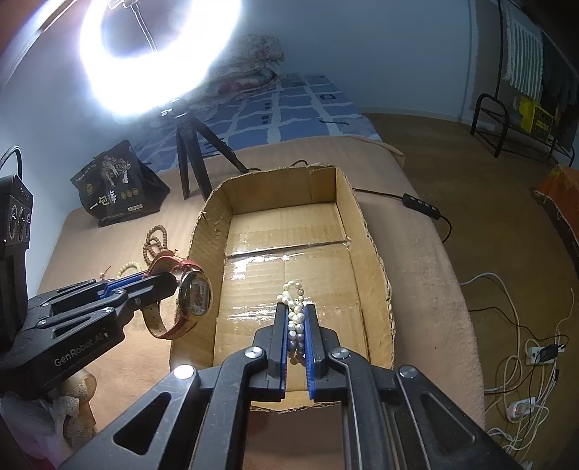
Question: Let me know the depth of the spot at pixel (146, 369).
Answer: About 20.3 cm

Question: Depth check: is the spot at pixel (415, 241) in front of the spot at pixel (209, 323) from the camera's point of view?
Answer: No

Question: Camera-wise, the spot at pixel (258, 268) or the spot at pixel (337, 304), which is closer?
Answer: The spot at pixel (337, 304)

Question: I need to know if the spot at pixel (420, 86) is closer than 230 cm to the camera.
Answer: Yes

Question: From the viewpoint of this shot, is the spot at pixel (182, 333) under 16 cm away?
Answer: Yes

